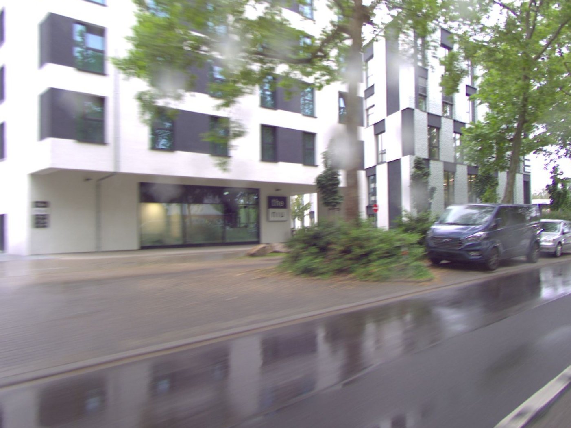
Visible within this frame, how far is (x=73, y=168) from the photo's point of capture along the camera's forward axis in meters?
17.6

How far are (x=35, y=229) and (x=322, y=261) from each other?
15.0 m

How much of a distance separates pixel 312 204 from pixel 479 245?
38.5 m

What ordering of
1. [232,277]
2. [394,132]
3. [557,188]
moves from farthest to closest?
[557,188] > [394,132] > [232,277]

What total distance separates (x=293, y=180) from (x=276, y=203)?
3047 mm

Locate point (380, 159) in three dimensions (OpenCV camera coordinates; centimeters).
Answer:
(871, -488, 3749)

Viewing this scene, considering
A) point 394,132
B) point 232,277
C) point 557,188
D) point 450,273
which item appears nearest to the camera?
point 232,277

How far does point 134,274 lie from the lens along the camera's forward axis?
35.9ft

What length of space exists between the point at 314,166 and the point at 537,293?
1827 cm

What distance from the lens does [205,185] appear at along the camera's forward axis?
956 inches

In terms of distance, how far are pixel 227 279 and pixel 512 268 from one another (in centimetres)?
845

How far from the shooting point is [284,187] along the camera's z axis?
91.6ft

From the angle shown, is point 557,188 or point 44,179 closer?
point 44,179

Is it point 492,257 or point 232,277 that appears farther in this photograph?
point 492,257

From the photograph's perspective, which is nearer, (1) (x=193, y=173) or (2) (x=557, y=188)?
(1) (x=193, y=173)

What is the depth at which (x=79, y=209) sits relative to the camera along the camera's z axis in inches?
780

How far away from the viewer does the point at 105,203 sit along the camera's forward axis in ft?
67.6

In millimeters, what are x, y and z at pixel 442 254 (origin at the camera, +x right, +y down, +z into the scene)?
(4711, 1184, 12276)

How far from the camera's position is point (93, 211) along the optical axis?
2024 cm

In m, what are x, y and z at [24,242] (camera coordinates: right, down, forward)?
(-12.45, 1.29, 18.90)

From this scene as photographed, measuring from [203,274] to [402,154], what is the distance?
85.2 feet

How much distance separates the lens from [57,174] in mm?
19293

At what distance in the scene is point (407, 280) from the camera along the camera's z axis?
9.57 m
